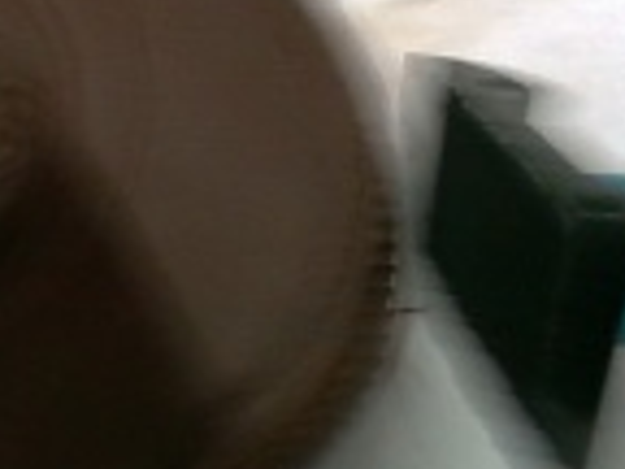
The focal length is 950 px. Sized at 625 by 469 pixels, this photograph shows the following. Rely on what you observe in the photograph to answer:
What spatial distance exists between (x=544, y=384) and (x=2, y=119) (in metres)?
0.060

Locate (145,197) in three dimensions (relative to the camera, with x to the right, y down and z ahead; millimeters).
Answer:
(-16, -4, 92)

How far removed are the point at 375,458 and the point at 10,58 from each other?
62 millimetres

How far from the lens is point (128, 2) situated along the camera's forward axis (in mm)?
103

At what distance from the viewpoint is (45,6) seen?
0.104 m

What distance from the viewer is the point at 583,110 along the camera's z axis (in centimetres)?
12.9

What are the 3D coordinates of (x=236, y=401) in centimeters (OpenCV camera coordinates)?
(-0.7, 1.5, 8.5)

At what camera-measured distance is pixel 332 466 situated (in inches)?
4.48

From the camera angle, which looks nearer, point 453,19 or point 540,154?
point 540,154

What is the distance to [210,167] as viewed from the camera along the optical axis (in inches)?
3.64

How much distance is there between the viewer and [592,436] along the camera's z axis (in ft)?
0.253

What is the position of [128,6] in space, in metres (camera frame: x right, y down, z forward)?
(-0.020, -0.025, 0.102)

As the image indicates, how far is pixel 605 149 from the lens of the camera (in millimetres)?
126

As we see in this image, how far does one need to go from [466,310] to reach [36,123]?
0.155 feet

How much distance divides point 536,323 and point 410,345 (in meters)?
0.043

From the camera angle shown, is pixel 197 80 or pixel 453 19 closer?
pixel 197 80

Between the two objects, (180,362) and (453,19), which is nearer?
(180,362)

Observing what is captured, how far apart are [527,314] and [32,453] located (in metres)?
0.045

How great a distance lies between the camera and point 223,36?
0.100 m

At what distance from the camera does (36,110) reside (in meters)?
0.098
